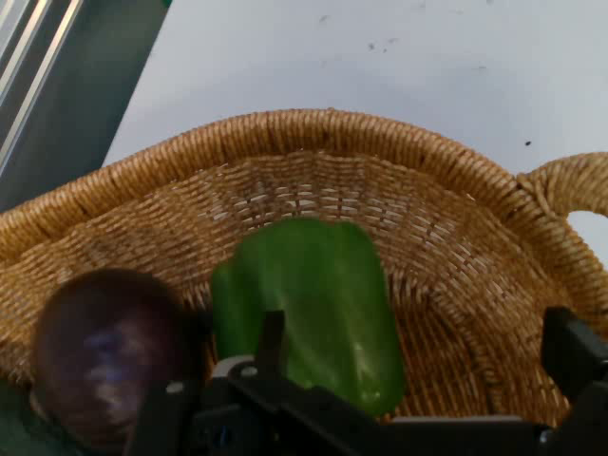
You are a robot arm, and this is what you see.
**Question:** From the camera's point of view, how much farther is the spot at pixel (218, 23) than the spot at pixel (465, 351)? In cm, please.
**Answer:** ~11.2 centimeters

